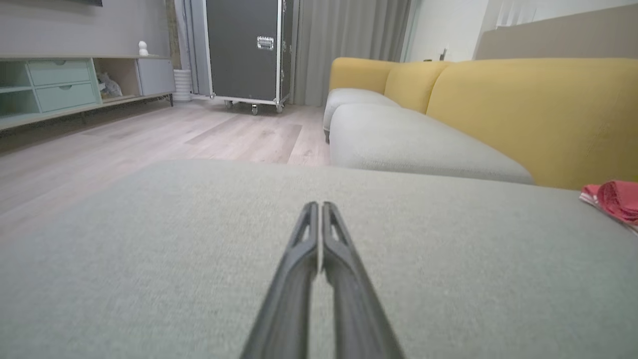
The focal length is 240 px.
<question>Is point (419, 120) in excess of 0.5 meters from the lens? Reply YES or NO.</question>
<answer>YES.</answer>
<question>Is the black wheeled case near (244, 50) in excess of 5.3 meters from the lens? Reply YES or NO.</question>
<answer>NO.</answer>
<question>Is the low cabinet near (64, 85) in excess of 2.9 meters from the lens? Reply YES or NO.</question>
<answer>NO.</answer>
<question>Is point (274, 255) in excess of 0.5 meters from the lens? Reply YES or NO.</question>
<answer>NO.</answer>
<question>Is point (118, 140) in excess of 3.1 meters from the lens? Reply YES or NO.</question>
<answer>NO.</answer>
